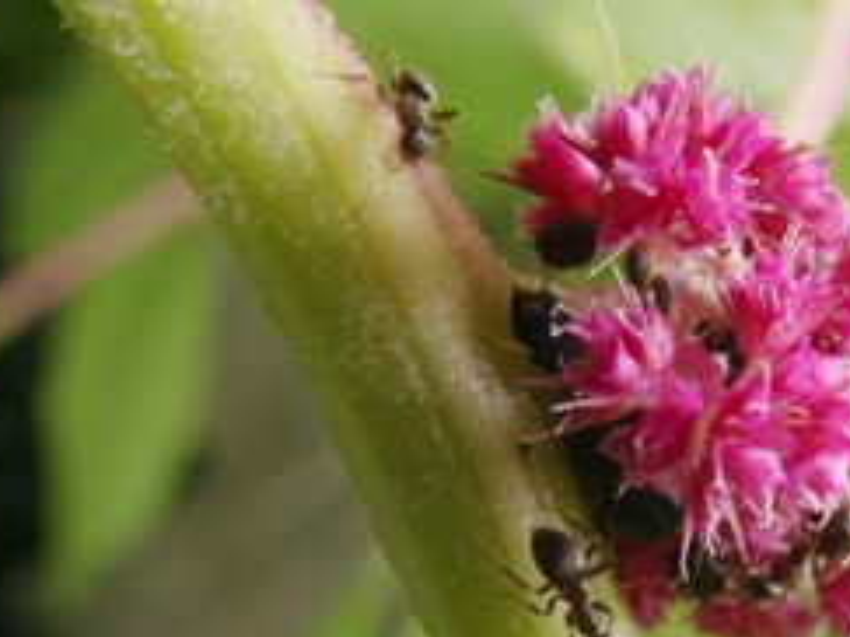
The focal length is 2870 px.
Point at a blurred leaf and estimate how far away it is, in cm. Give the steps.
Pixel: (113, 337)
Opposite edges: (99, 71), (113, 561)
Size in the image = sqrt((113 - 99)^2 + (561 - 71)^2) = 490 px
Actual size ≈ 3.5 cm
Depth = focal length * actual size / size in the image = 2870 * 3.5 / 490 = 20.5 cm
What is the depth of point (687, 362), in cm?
6.8
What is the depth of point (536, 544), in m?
0.064
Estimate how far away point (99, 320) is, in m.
0.203
